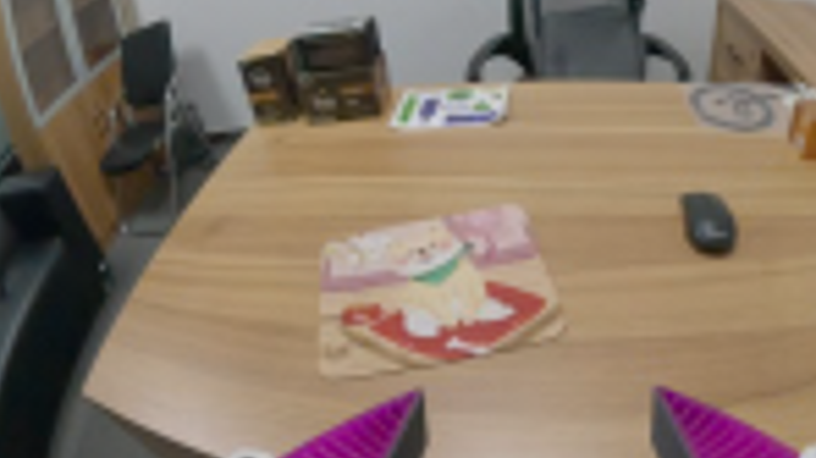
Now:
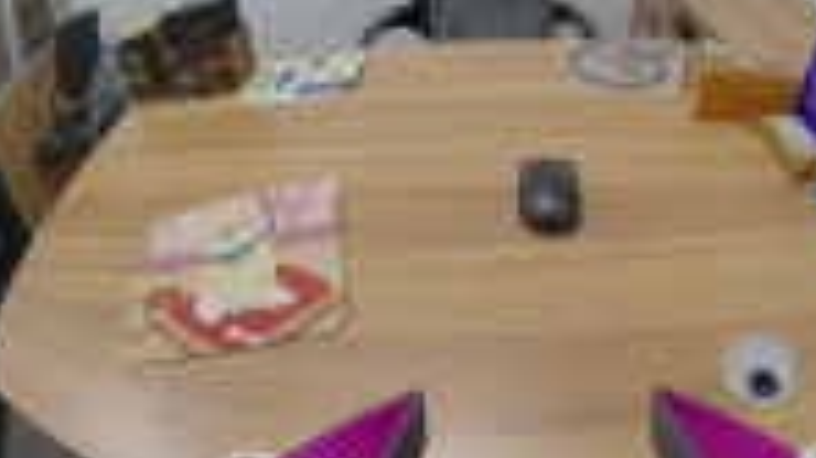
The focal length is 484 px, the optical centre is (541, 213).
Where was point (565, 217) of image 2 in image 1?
[726, 242]
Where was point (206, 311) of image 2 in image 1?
[418, 326]
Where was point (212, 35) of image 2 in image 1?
[354, 63]
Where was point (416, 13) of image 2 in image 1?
[515, 43]
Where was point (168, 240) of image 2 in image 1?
[350, 259]
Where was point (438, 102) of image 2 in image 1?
[590, 139]
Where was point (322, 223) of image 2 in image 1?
[520, 246]
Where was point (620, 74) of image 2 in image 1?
[736, 116]
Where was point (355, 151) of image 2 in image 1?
[528, 182]
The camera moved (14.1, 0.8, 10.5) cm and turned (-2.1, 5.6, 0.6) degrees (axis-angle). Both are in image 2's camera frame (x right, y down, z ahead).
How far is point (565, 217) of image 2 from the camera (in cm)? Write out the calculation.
Same point in image 1: (726, 242)
Lens distortion: too large to triangulate
Estimated depth ≈ 44.8 cm
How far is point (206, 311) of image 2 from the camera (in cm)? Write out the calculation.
Same point in image 1: (418, 326)
Lens distortion: too large to triangulate
Estimated depth ≈ 36.2 cm
